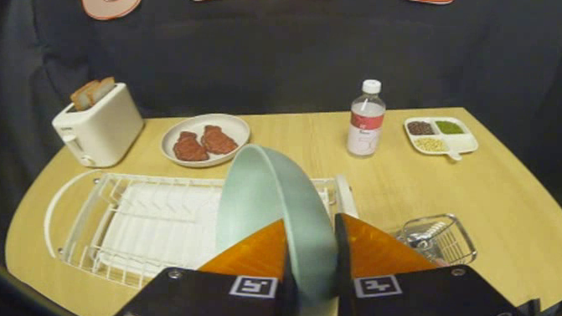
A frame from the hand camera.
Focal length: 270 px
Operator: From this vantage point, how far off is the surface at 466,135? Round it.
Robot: Depth: 50 cm.
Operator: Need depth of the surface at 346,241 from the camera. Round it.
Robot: About 12 cm.
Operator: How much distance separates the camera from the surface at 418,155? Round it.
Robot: It's 50 cm away.
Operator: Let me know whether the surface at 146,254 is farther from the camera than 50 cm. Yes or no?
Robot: No.
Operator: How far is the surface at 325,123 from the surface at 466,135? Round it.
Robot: My estimate is 33 cm.
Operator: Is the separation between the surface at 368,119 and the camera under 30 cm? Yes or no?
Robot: No.
